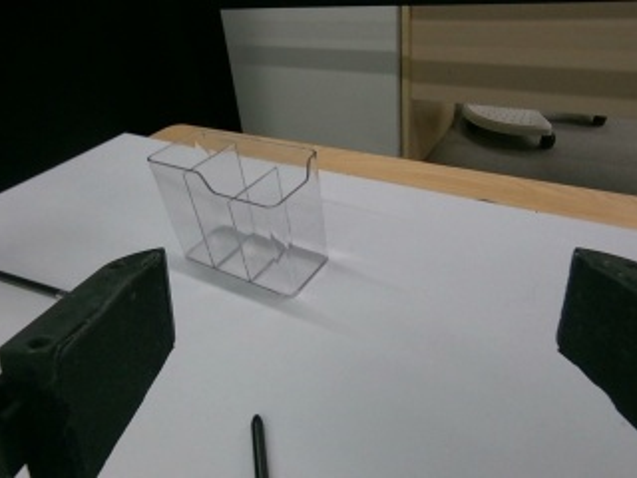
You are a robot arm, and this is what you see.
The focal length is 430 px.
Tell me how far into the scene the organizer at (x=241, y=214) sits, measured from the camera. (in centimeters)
31.5

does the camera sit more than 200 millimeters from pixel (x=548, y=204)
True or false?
true

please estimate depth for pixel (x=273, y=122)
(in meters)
1.842

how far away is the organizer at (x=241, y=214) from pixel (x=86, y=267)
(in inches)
7.6

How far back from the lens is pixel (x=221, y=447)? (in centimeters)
25.1

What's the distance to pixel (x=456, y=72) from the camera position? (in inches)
55.0

